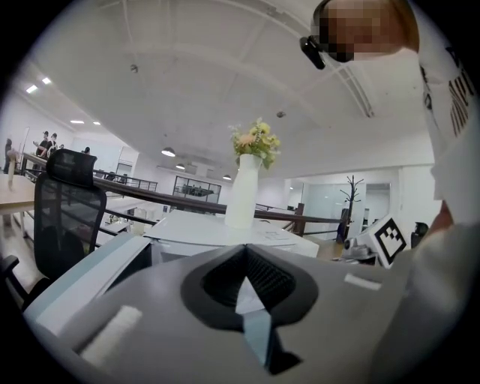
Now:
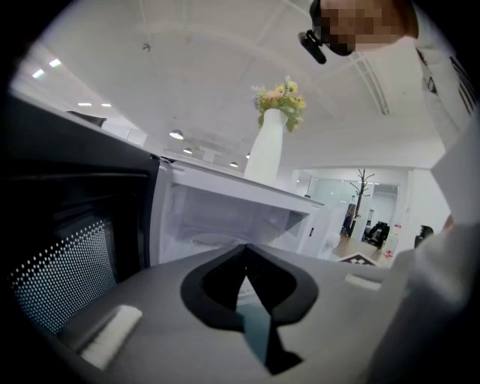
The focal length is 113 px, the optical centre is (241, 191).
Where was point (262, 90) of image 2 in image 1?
[238, 131]
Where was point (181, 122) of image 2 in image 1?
[172, 139]
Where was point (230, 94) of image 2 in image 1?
[218, 110]
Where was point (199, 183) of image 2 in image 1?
[182, 252]
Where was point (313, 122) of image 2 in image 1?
[300, 131]
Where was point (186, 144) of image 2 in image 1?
[178, 160]
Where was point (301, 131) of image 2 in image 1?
[290, 141]
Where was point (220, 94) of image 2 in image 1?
[209, 111]
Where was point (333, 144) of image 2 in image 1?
[321, 151]
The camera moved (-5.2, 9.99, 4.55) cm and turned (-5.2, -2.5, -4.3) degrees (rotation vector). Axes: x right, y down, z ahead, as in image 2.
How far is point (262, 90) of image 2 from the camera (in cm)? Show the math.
In image 1: (238, 131)
Lens distortion: too large to triangulate
Depth ≈ 28.8 cm
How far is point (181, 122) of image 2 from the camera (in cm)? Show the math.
In image 1: (172, 139)
Lens distortion: too large to triangulate
Depth ≈ 387.0 cm
